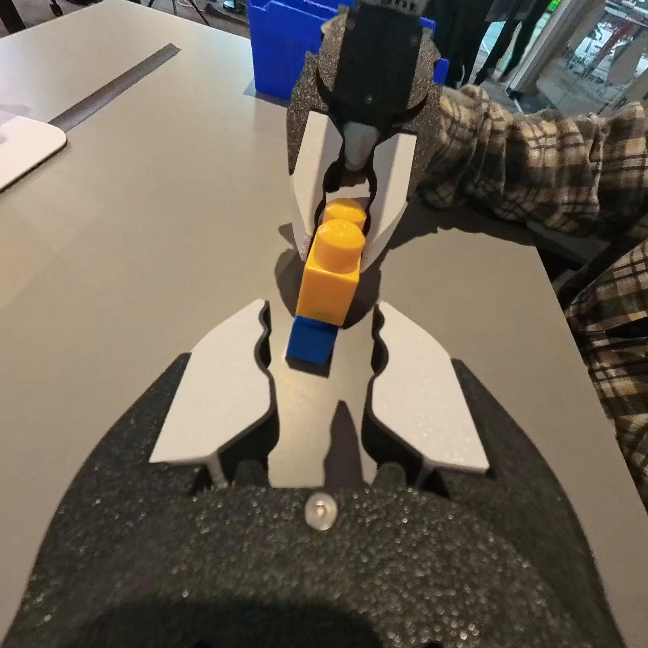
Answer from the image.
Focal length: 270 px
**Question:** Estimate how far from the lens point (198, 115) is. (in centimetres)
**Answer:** About 37 centimetres.

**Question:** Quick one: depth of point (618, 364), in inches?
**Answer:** Around 11 inches.

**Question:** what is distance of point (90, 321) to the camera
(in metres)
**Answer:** That's 0.20 metres.

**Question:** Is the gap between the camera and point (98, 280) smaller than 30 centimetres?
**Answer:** Yes

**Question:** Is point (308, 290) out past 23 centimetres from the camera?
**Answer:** No

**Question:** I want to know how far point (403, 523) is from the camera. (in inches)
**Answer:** 2 inches from the camera.

